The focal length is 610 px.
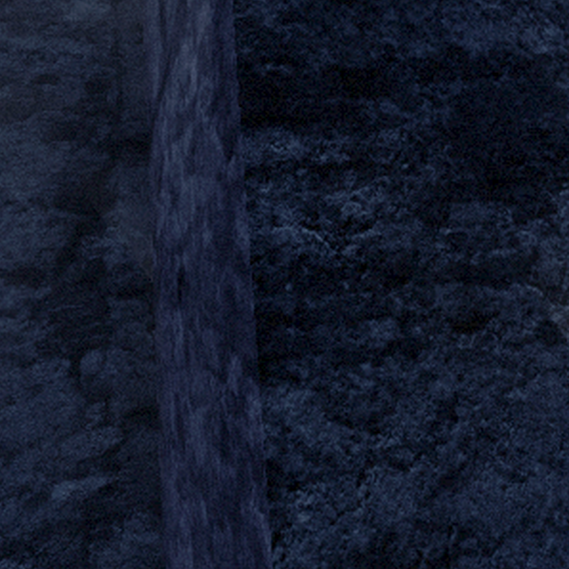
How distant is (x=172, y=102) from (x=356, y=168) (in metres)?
1.33

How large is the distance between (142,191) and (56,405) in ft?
4.09

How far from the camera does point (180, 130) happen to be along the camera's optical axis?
225 centimetres

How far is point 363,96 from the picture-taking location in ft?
4.53

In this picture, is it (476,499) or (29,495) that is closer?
(476,499)

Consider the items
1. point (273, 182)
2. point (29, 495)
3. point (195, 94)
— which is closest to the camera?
point (273, 182)

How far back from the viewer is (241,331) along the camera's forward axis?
141 cm

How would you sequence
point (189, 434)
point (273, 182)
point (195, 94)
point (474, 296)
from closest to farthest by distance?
point (273, 182), point (474, 296), point (195, 94), point (189, 434)

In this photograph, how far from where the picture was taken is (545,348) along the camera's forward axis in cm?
146

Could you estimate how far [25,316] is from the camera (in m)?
3.53

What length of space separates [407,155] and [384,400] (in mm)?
549

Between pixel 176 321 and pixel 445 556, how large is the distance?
1525 mm

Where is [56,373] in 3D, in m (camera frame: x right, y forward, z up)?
(-1.21, 3.55, -0.44)

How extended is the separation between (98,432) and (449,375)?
264 centimetres

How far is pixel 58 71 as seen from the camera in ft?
11.9

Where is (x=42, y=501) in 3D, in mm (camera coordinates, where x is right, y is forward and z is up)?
(-1215, 3501, -1060)

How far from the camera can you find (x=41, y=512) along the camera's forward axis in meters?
3.50

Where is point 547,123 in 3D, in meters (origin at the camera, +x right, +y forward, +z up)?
(0.70, 1.52, 0.43)

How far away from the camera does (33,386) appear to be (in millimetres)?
3518

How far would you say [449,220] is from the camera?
142 cm

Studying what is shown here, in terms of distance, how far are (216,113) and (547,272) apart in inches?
36.4

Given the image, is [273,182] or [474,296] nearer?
[273,182]
